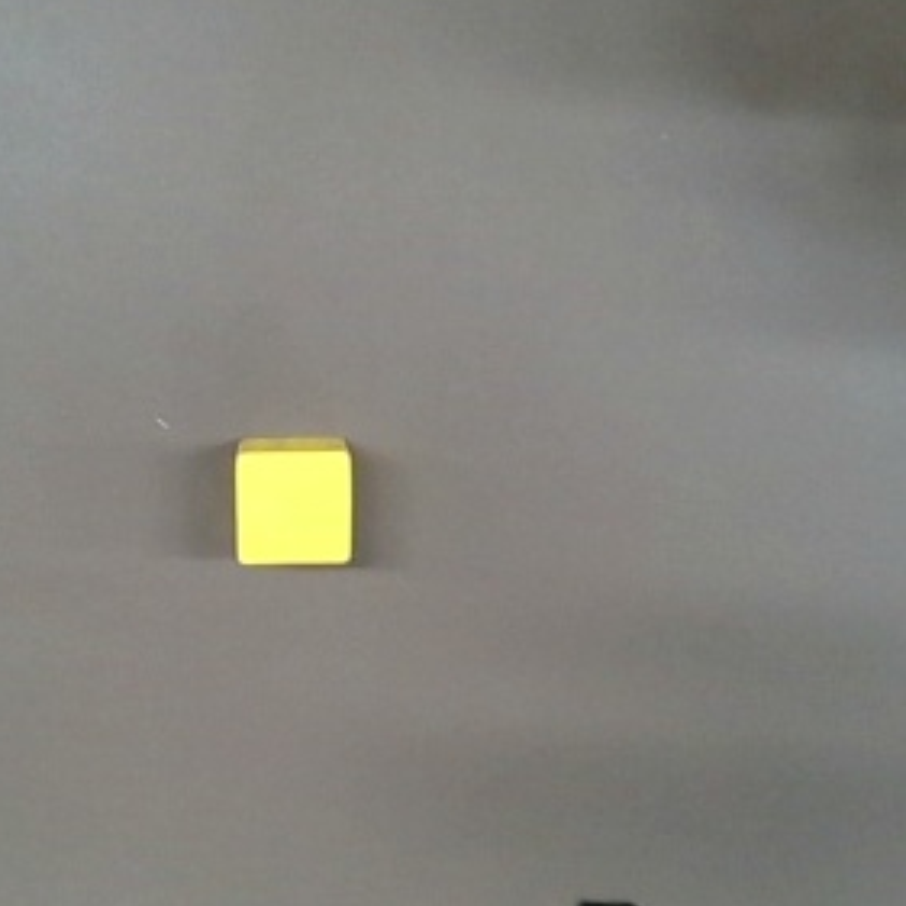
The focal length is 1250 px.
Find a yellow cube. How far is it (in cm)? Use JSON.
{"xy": [288, 475], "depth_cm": 53.7}
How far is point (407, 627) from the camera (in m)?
0.60
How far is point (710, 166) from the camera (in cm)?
56.5
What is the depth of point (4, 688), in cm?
60.3
